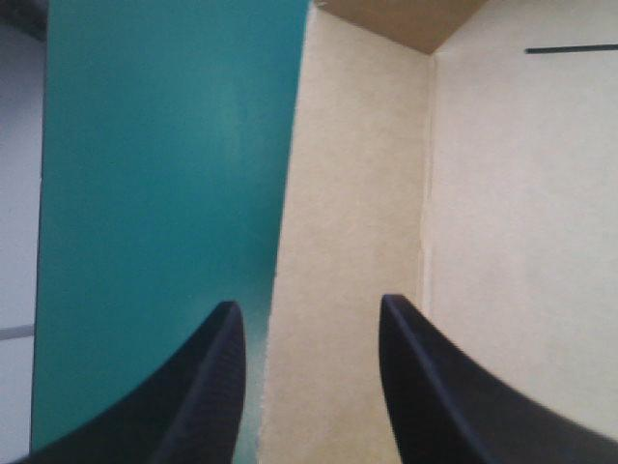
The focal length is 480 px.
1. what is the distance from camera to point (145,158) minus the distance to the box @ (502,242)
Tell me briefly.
4.2 in farther.
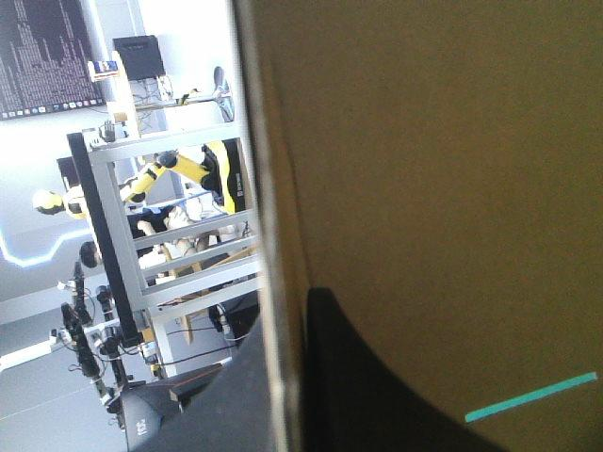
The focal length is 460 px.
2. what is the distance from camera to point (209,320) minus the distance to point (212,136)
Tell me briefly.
18.0 in farther.
